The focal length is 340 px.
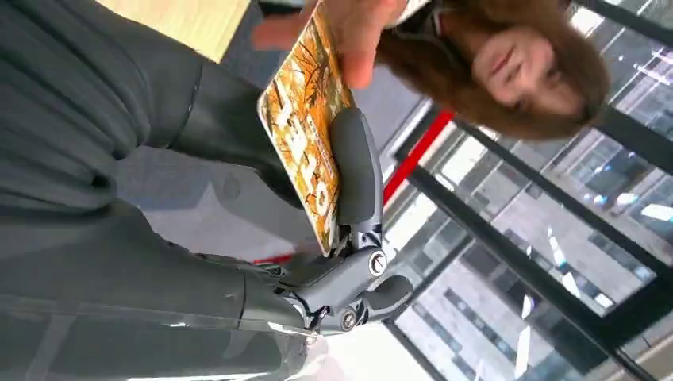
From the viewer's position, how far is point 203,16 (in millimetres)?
543

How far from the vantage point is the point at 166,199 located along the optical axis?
5.719ft

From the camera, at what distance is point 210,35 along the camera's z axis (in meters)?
0.57

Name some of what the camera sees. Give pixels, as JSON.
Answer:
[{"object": "card", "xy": [305, 128]}]
